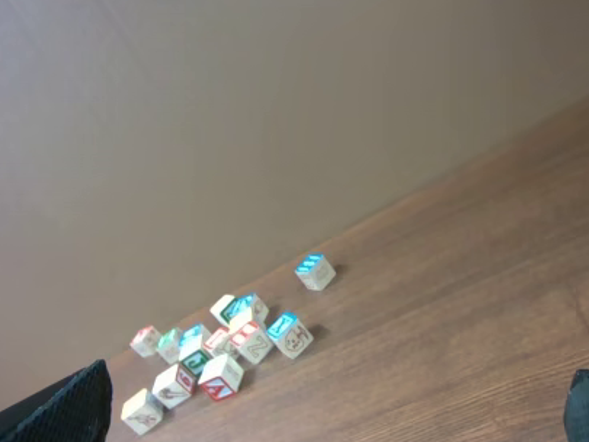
Operator: Not the length, the width: how wide is the white animal cube at (141,415)?
Robot: Around 3.7 centimetres, I'd say.
Operator: the cream cube at (221,377) how wide
Robot: About 4.0 centimetres, judging by the image.
Operator: Camera-to-whitish animal cube at (316,272) range?
Robot: Roughly 54.6 centimetres.
Operator: Compute the depth of the cream cube at (221,377) in camera coordinates.
Robot: The cream cube at (221,377) sits about 46.5 centimetres away.
